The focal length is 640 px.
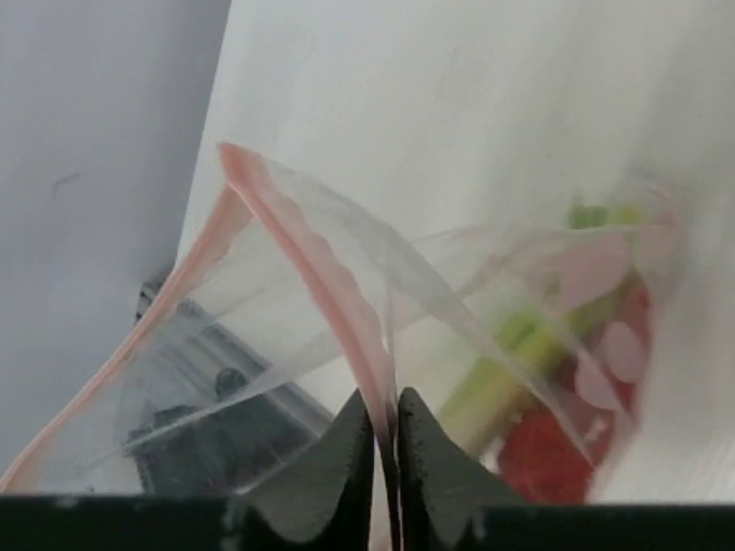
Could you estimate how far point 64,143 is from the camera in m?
0.69

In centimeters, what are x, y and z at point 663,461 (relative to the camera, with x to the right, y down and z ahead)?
(18.4, 11.5, 38.3)

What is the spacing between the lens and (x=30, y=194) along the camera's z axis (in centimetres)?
69.2

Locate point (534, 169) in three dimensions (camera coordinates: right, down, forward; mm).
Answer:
(115, -72, 446)

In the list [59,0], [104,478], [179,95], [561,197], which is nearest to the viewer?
[561,197]

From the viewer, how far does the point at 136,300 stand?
0.83 meters

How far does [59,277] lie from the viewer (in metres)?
0.75

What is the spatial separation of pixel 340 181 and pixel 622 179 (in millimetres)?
259

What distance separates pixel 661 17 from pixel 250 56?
0.42 metres

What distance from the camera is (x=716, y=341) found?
0.36 meters

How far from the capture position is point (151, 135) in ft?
2.47

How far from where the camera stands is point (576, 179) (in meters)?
0.42

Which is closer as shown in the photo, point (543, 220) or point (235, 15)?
point (543, 220)

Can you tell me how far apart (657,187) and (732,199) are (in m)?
0.04

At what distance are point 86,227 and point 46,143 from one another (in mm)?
103

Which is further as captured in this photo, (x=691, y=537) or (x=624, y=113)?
(x=624, y=113)

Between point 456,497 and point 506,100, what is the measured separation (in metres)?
0.42

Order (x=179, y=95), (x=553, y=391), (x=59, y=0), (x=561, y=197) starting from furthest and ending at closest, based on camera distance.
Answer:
1. (x=179, y=95)
2. (x=59, y=0)
3. (x=561, y=197)
4. (x=553, y=391)

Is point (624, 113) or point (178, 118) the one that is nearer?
point (624, 113)

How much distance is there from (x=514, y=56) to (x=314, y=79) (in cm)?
21.3

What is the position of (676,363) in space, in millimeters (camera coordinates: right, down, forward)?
(187, 53, 378)

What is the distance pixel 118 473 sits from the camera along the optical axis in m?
0.53

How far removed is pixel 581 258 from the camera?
15.41 inches
